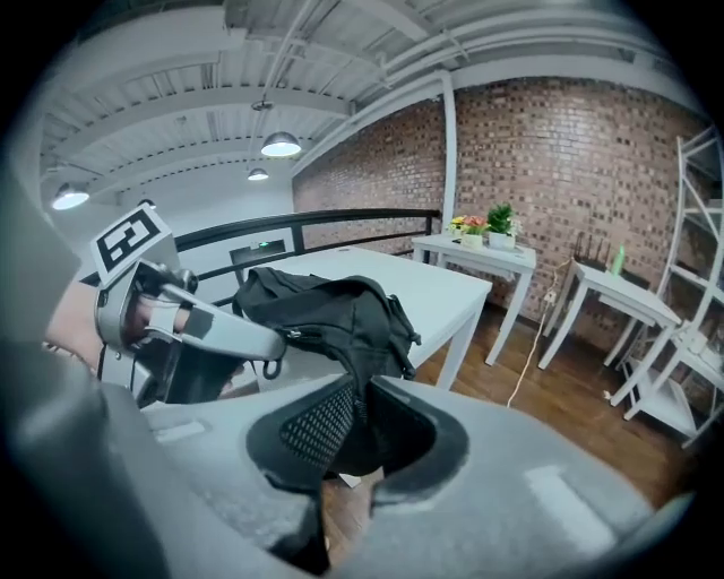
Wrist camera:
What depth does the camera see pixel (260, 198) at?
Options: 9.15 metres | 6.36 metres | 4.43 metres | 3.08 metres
4.43 metres
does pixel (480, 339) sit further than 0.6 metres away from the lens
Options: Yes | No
Yes
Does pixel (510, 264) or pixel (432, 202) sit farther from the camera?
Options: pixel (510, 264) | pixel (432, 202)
pixel (432, 202)
